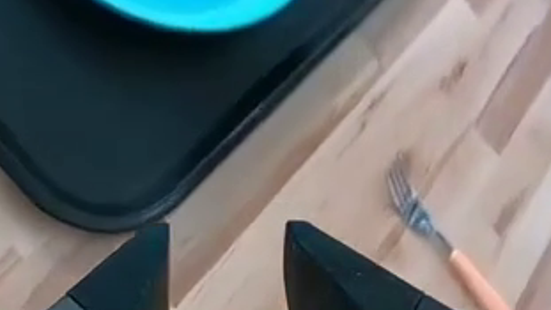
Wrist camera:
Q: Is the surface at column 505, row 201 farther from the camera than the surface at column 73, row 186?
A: Yes.
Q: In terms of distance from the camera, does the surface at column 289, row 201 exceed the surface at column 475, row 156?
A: No.
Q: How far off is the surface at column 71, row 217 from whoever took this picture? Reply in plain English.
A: The camera sees the surface at column 71, row 217 at a depth of 32.7 cm.
